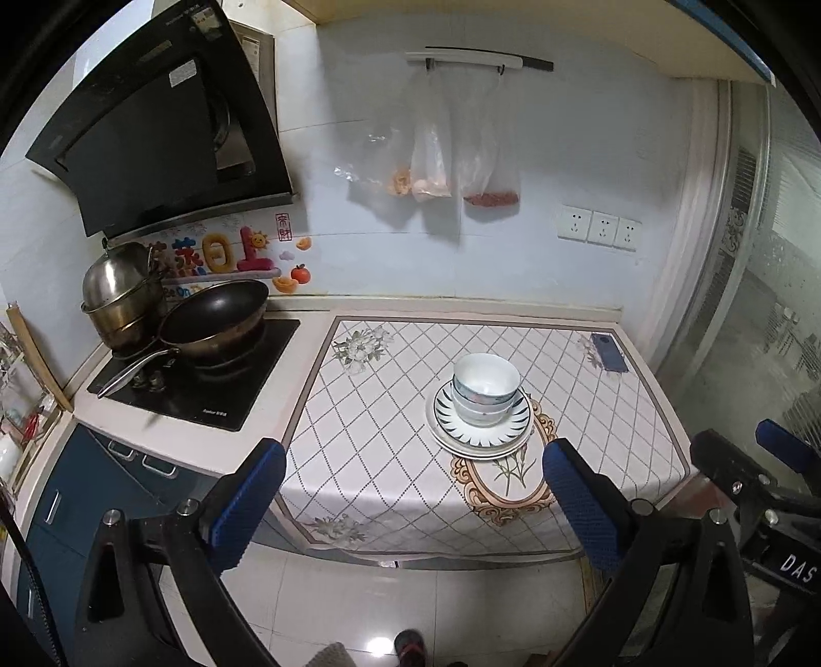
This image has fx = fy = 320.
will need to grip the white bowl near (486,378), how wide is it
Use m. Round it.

0.11 metres.

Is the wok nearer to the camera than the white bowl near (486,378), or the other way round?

The white bowl.

